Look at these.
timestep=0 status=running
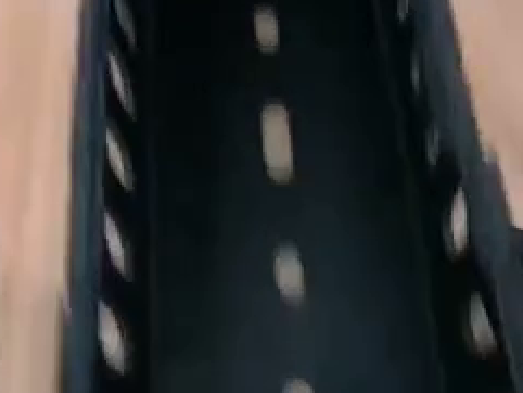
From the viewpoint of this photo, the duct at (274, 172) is 0.130m away.
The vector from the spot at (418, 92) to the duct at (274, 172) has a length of 0.029m.
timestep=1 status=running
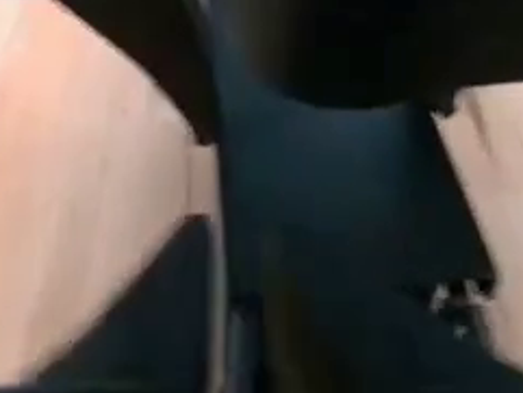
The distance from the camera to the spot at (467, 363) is 0.067m.
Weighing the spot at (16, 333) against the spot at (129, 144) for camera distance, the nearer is the spot at (16, 333).
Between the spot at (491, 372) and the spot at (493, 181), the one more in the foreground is the spot at (491, 372).
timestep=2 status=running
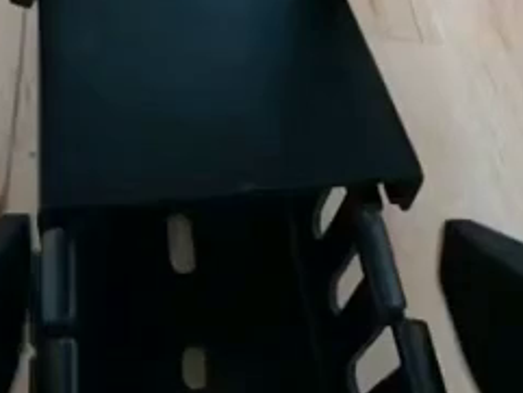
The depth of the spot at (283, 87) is 0.101m.
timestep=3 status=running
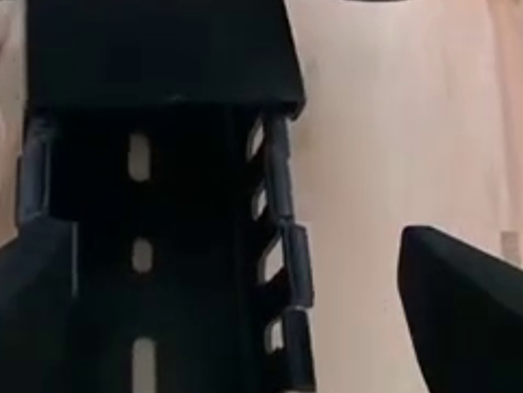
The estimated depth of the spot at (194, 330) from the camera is 0.139m.
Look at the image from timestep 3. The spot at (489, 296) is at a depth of 0.085m.
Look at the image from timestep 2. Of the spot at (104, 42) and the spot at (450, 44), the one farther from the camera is the spot at (450, 44).
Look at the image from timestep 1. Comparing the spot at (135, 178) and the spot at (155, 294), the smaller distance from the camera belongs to the spot at (155, 294).
